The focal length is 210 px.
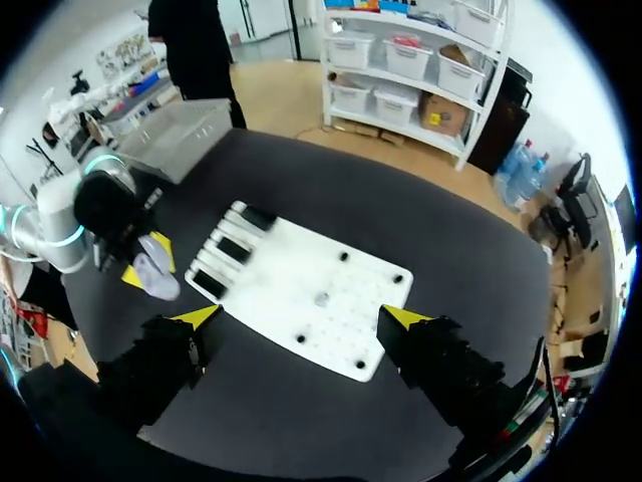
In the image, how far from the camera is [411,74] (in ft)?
2.99

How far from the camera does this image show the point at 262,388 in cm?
21.5

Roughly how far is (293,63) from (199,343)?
3.63m

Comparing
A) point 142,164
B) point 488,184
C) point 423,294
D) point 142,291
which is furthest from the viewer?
point 488,184

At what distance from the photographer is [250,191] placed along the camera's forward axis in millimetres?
360

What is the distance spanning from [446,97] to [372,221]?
50.58 inches

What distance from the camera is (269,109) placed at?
5.973 ft

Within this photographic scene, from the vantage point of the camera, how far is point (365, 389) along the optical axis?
206 mm

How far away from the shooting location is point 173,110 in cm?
49.9

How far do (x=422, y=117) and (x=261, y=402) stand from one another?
70.16 inches

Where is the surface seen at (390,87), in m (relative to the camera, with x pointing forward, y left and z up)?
(1.206, -0.604, 1.083)

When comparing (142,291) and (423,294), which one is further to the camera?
(142,291)

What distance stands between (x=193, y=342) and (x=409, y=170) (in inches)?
61.05

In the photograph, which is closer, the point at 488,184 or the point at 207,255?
the point at 207,255

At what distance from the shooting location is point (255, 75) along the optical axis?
2.38 metres

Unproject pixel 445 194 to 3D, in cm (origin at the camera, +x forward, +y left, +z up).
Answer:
(32.5, -25.0, 7.4)

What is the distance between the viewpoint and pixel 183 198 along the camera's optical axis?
0.37m

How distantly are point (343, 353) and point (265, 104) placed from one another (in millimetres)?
2284

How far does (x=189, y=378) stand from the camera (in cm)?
5.9

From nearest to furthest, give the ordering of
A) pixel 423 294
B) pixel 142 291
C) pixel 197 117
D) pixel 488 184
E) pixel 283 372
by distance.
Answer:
pixel 283 372 → pixel 423 294 → pixel 142 291 → pixel 197 117 → pixel 488 184

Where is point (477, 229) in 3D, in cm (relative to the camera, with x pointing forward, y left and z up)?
(28.7, -29.8, 0.9)

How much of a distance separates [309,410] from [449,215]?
14.35 inches
